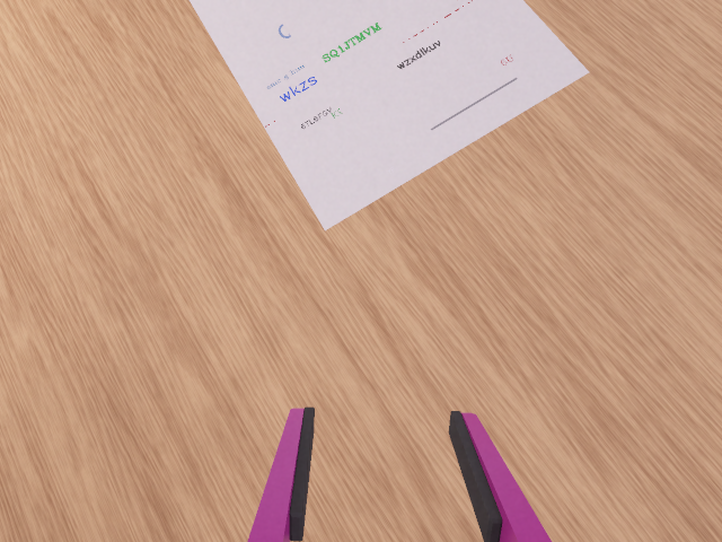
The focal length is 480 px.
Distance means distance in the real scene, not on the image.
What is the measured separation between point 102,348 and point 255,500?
0.501 ft

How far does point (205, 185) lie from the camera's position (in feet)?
1.157

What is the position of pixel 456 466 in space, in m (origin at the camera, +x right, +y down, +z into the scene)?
(0.055, 0.115, 0.282)

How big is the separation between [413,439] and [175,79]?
12.95 inches

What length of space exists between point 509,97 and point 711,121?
12.4cm

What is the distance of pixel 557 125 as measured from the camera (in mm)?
327

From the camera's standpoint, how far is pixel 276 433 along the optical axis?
301 mm

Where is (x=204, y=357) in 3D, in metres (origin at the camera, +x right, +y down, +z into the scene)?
(-0.107, 0.059, 0.319)

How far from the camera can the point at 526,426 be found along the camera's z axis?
0.283 m

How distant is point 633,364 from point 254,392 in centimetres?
23.0

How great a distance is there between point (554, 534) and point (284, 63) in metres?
0.363

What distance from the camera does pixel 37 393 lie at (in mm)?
329

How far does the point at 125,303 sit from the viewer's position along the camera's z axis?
0.338 m

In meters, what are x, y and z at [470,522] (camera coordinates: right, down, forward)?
(0.062, 0.142, 0.274)

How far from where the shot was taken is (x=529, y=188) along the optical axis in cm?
31.8

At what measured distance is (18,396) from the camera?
33.1cm

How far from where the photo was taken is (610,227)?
0.305 m
